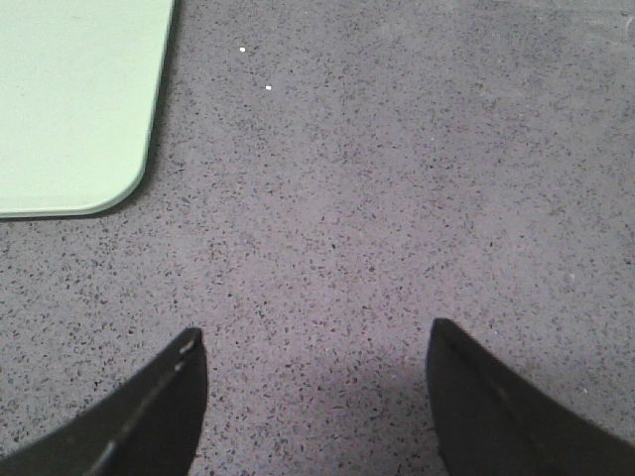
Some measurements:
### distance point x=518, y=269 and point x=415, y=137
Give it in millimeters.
112 millimeters.

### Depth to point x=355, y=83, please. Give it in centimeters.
36.4 centimeters.

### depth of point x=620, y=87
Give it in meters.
0.358 meters.

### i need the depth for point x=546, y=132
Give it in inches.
13.2 inches.

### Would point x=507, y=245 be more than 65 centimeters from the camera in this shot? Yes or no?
No.

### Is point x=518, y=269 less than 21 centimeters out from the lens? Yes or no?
No.

